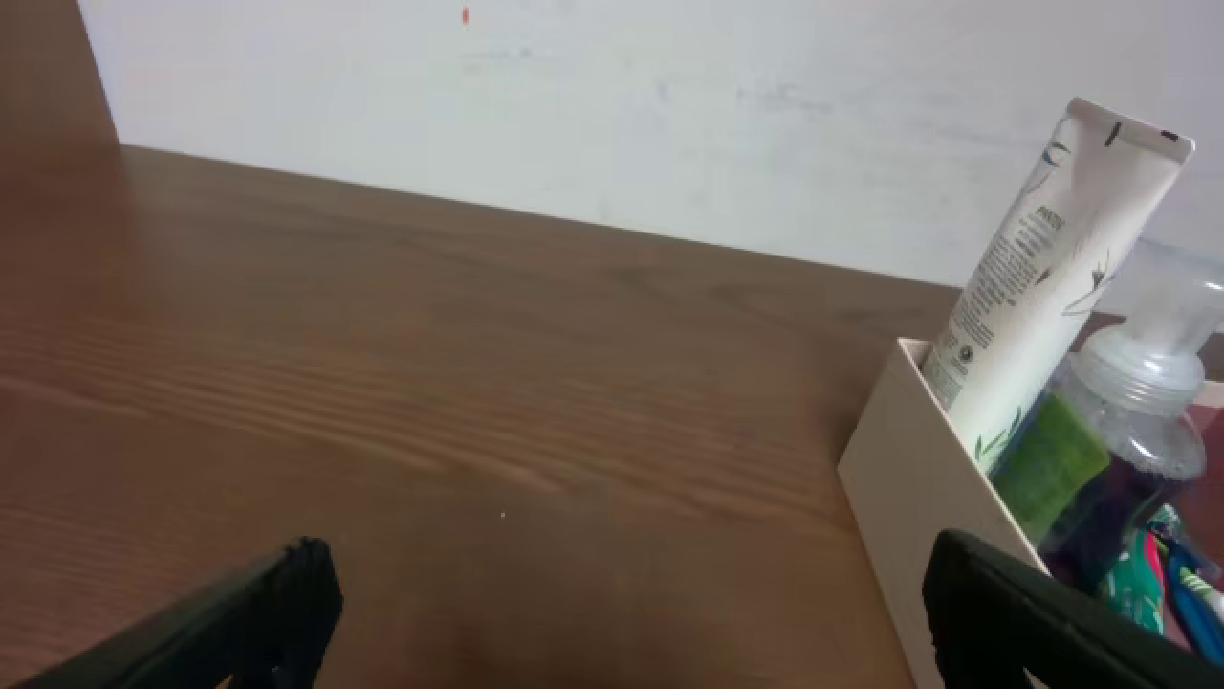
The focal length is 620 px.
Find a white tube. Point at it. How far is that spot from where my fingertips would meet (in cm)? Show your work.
Where the fingertips would meet: at (610, 566), depth ~ 9.5 cm
White tube: at (1112, 161), depth ~ 22.0 cm
Forward = object depth - fingertip depth = 22.0 - 9.5 = 12.5 cm
Right of the fingertips ~ 17.9 cm
Down from the fingertips ~ -10.0 cm
Distance = sqrt(forward**2 + right**2 + down**2) = sqrt(12.5**2 + 17.9**2 + (-10.0)**2) = 24.0 cm
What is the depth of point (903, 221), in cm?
57.6
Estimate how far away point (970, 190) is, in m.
0.554
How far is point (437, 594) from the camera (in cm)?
26.2
